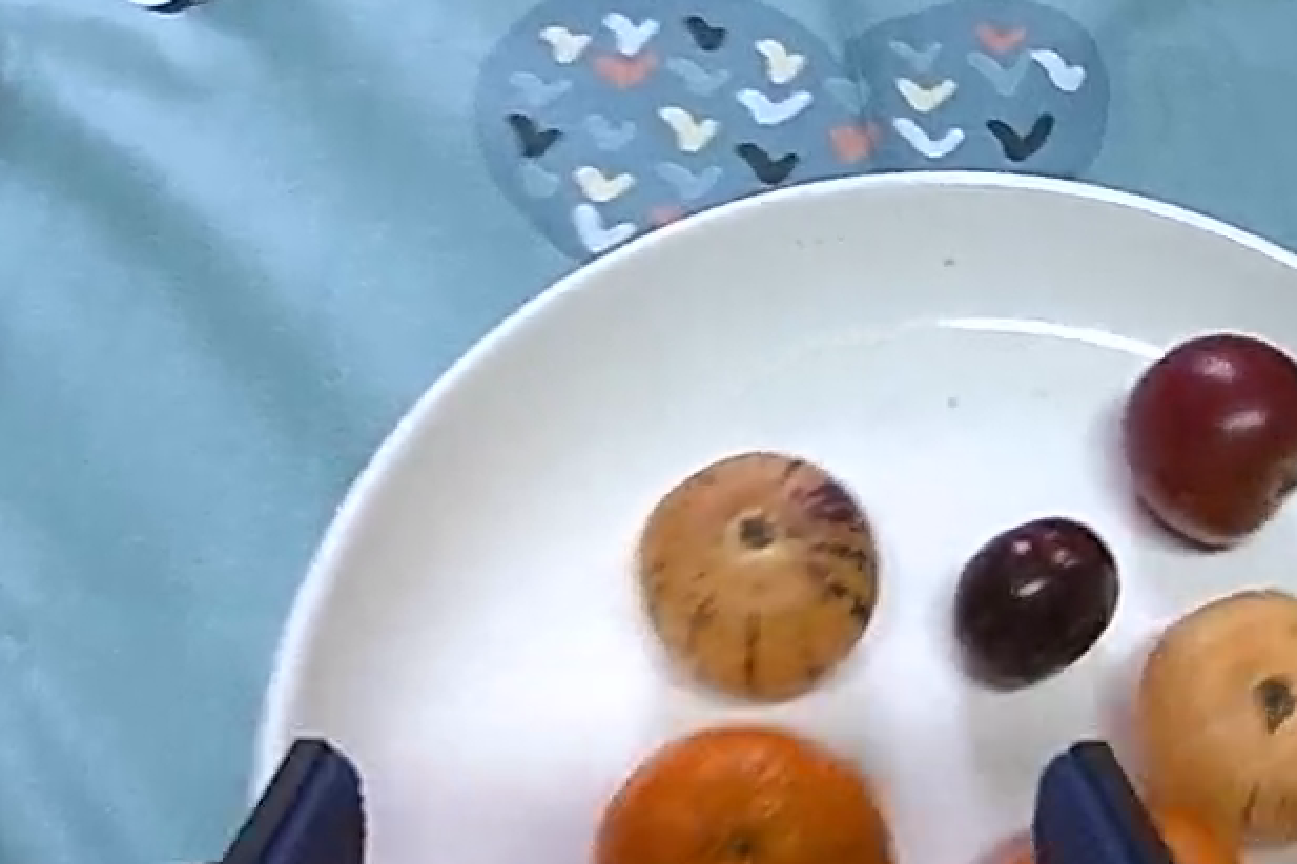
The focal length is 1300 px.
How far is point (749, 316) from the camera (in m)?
0.259
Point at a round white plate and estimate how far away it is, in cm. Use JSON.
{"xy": [482, 438], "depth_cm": 23.4}
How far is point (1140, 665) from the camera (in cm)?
23.1
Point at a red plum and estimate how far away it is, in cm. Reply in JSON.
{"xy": [1222, 438], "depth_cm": 22.8}
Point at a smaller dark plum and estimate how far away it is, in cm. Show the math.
Location: (1035, 598)
Edge pixels: (955, 634), (1116, 567)
Span in the image = sqrt((1116 - 955)**2 + (634 - 567)**2) = 174 px
Real span ~ 3.1 cm
Distance from the camera = focal length * real span / span in the image = 1300 * 3.1 / 174 = 23.2 cm
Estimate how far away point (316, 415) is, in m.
0.267
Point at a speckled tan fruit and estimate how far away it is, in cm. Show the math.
Location: (755, 574)
Edge pixels: (707, 469), (816, 687)
Span in the image = sqrt((816 - 707)**2 + (687 - 469)**2) = 244 px
Real span ~ 4.1 cm
Distance from the camera = focal length * real span / span in the image = 1300 * 4.1 / 244 = 21.8 cm
